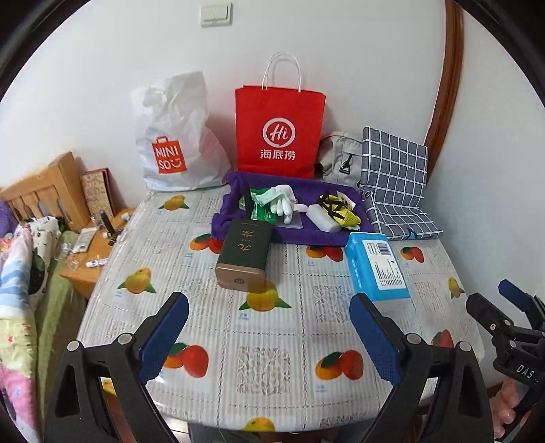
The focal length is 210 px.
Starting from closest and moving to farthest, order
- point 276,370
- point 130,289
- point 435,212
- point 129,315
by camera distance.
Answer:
point 276,370 → point 129,315 → point 130,289 → point 435,212

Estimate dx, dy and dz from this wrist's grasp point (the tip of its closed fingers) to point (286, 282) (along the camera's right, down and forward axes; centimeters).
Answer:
(3.2, 4.9, 25.0)

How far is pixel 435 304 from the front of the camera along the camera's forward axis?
0.344 meters

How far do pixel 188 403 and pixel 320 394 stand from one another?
195 millimetres

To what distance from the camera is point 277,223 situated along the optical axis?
18.16 inches

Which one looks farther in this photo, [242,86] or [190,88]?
[242,86]

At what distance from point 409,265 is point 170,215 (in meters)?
0.602

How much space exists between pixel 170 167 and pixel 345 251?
462 millimetres

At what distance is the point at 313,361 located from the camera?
279 millimetres

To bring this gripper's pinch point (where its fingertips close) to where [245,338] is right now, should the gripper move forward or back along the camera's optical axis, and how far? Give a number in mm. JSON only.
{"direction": "forward", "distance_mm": 169}

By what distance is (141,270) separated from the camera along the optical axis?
1.200 feet

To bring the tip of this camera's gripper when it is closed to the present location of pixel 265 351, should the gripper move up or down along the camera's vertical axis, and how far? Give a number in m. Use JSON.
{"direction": "down", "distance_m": 0.141}

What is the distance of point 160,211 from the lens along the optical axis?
49.0cm

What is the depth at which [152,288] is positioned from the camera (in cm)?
34.3

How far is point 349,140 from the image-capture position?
1.720 ft

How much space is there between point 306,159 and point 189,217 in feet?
1.150

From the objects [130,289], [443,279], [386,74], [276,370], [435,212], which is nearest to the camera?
[276,370]

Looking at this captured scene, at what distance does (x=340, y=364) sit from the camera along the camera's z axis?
0.900 feet

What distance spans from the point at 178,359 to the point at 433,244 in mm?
681

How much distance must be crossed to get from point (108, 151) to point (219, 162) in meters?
0.503

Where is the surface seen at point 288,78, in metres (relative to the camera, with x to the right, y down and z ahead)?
(0.056, -0.465, 0.485)

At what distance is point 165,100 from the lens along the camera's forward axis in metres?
0.340

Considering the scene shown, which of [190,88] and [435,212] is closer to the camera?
[190,88]

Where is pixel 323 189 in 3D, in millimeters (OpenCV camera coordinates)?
(153, -133, 569)

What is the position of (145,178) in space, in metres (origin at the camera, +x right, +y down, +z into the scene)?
(-0.370, -0.175, 0.534)

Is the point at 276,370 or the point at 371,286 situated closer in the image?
the point at 276,370

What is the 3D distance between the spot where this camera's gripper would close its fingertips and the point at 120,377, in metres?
0.100
